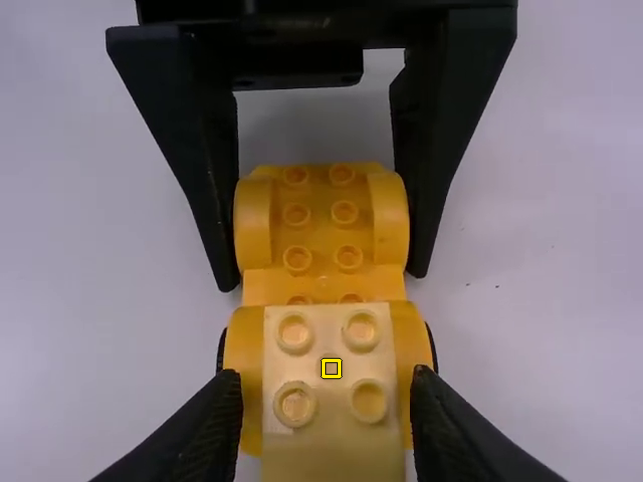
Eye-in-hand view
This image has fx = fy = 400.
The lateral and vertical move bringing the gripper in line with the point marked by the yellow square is 1 millimetre right and 6 millimetres up.
